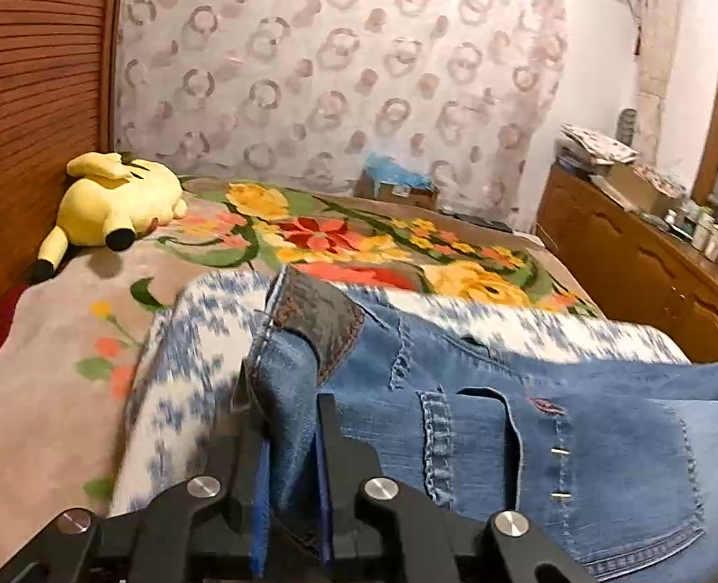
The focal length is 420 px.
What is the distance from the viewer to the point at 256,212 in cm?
114.9

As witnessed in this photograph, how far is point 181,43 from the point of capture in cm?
153.9

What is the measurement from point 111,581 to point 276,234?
1.056 meters

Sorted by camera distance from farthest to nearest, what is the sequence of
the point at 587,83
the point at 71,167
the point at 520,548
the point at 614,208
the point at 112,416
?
the point at 587,83
the point at 614,208
the point at 71,167
the point at 112,416
the point at 520,548

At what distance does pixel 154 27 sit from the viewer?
1468 millimetres

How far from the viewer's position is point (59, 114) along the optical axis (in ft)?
2.147

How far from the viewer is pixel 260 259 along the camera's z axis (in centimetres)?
92.7

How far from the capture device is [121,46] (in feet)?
4.855

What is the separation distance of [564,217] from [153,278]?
6.420 feet

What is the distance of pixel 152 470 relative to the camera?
0.652 ft

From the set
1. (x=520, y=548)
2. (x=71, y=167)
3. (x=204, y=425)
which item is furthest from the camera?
(x=71, y=167)

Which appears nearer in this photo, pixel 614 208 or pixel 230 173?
pixel 614 208

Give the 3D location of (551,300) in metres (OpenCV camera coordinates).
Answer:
(0.568, 0.024, 1.150)

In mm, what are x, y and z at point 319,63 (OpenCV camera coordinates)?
(-146, -1025, 1702)

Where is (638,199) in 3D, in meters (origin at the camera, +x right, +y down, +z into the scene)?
(1.249, -0.398, 1.534)

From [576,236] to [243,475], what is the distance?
2.141 meters

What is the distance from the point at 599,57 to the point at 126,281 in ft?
7.932

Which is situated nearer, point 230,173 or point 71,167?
point 71,167

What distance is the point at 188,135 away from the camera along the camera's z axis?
1775 millimetres

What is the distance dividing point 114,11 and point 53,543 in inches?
45.58

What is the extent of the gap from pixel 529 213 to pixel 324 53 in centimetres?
134.5

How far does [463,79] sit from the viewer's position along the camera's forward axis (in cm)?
180.5
